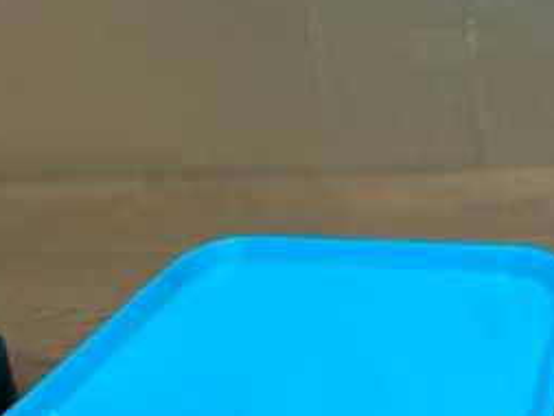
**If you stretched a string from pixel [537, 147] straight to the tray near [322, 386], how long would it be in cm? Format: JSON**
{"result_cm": 32.1}

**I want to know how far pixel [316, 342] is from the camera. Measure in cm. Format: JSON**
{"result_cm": 43.8}

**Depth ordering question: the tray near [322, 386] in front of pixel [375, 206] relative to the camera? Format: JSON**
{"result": true}

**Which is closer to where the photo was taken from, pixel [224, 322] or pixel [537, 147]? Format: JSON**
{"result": "pixel [224, 322]"}

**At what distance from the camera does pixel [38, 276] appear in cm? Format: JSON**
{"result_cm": 63.1}

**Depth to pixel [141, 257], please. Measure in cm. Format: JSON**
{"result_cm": 61.9}

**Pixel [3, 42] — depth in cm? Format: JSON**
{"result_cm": 83.9}

